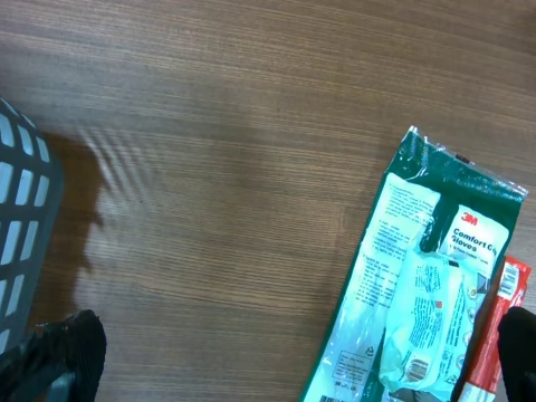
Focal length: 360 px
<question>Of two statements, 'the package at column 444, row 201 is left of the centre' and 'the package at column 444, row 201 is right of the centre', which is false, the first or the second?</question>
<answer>the first</answer>
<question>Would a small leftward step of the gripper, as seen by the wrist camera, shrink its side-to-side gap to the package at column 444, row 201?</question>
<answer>no</answer>
